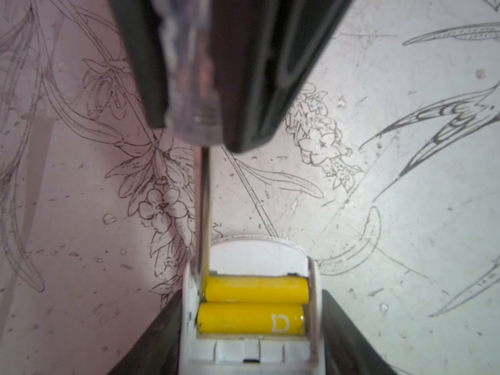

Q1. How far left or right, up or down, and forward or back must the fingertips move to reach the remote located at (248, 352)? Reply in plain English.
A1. In gripper coordinates, the offset from the fingertips to the remote located at (248, 352) is 0.000 m to the left, 0.002 m down and 0.017 m back.

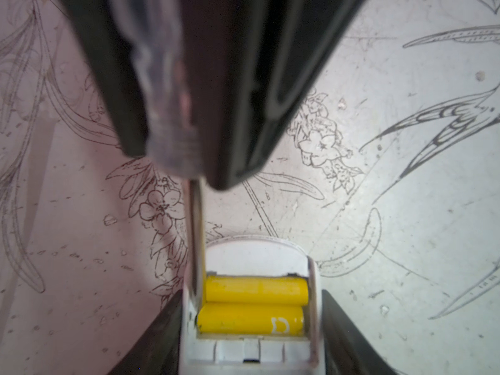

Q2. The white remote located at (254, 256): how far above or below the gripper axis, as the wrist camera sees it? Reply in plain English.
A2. Viewed through the wrist-mounted camera, the white remote located at (254, 256) is displaced vertically from the gripper's boresight by 0.023 m up.

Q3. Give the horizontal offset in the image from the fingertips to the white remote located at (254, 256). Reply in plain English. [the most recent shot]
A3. Compared with the fingertips, the white remote located at (254, 256) sits off to the side by 0.002 m to the right.

